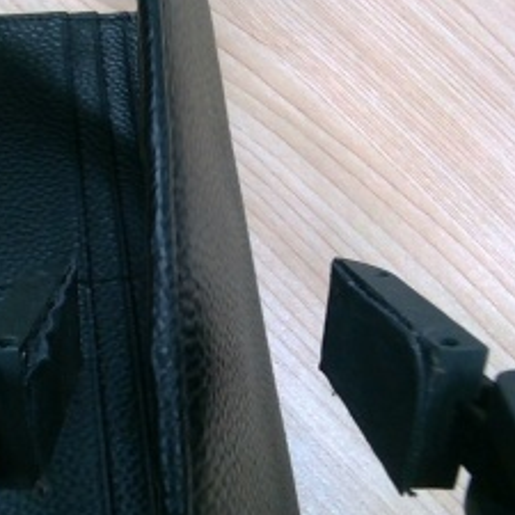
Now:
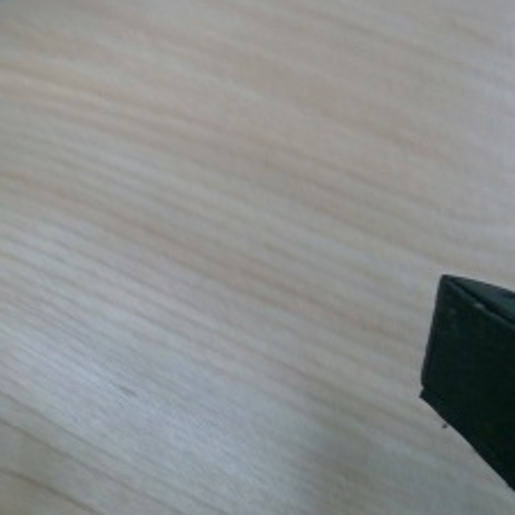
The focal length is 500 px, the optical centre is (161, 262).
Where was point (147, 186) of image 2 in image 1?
[317, 221]
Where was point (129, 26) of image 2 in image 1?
[341, 36]
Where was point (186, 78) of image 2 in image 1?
[380, 118]
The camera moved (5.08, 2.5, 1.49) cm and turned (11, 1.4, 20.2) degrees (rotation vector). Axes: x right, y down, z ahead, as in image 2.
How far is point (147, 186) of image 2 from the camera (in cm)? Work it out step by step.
In image 1: (317, 221)
Lens distortion: small
Without the rotation = (317, 221) rotated by (-11, -1.4, -20.2) degrees = (296, 267)
Parallax in x = 296 - 147 = 149 px
Pixels from centre = 296 - 161 = 135 px
Depth = (focal length * move right - pixels from centre * move ahead) / parallax = (500 * 5.08 - 135 * 1.49) / 149 = (2540 - 201.15) / 149 = 2338.85 / 149 = 15.7 cm
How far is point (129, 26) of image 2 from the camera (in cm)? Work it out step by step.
In image 1: (341, 36)
Lens distortion: small
Without the rotation = (341, 36) rotated by (-11, -1.4, -20.2) degrees = (249, 102)
Parallax in x = 249 - 129 = 120 px
Pixels from centre = 249 - 161 = 88 px
Depth = (focal length * move right - pixels from centre * move ahead) / parallax = (500 * 5.08 - 88 * 1.49) / 120 = (2540 - 131.12) / 120 = 2408.88 / 120 = 20.1 cm
